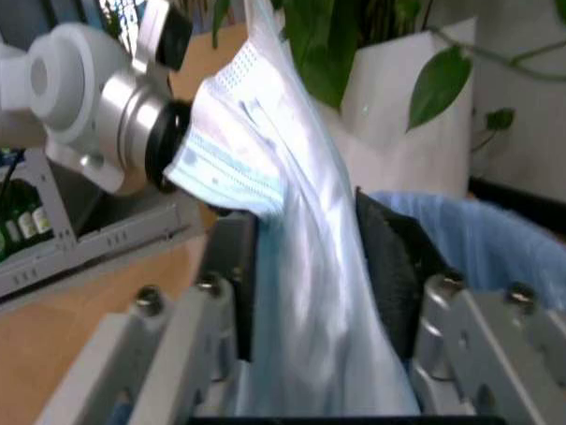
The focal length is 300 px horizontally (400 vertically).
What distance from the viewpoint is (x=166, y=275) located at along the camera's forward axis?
106.9 centimetres

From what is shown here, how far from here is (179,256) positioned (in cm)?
116.6

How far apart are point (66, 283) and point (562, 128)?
160.5 cm

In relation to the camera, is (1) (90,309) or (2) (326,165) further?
(1) (90,309)

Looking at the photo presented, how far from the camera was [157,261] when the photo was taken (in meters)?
1.168

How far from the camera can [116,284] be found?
1090 millimetres

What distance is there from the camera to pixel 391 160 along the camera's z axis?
2.010 ft

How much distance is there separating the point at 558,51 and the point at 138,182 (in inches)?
35.65

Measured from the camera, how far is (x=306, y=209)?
135mm

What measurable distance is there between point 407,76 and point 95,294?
1.104 meters

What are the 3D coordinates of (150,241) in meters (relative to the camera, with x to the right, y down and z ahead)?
(-0.560, 0.089, 1.264)

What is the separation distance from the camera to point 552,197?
0.778 meters

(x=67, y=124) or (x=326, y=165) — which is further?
(x=67, y=124)

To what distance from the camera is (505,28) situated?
2.540 ft

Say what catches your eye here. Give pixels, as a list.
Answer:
- face mask (259, 165)

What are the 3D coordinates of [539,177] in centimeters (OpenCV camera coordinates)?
(65.9, -6.8, 79.1)

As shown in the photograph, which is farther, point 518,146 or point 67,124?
point 518,146

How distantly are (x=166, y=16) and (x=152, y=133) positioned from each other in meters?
0.077
